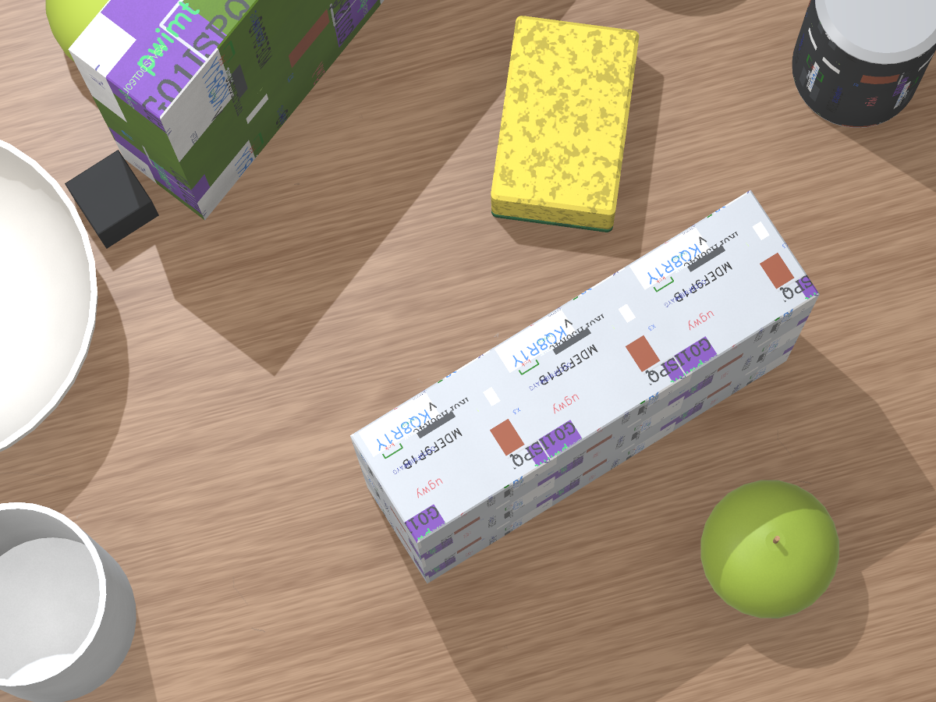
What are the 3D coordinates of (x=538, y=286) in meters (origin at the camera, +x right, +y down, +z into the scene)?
(0.036, -0.033, 1.470)

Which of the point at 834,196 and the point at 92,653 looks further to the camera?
the point at 834,196

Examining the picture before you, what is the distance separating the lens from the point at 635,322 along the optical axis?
130.1 centimetres

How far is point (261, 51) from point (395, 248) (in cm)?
15.7

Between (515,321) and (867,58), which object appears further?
(515,321)

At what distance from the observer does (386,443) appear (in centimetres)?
129.2

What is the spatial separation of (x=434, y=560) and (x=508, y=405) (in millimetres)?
115

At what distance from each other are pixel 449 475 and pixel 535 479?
0.049 m

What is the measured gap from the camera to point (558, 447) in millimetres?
1290

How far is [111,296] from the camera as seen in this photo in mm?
1472

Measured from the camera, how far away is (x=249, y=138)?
1448 mm

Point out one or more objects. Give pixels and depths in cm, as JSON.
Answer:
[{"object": "block", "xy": [112, 199], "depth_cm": 144.9}]

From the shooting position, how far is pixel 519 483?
130.2 cm

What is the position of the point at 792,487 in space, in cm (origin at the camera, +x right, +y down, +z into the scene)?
(15.7, 6.6, 140.3)

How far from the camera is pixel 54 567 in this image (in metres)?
1.442

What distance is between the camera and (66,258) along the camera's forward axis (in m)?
1.448

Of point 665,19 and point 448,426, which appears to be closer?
point 448,426

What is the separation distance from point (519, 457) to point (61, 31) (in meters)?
0.343
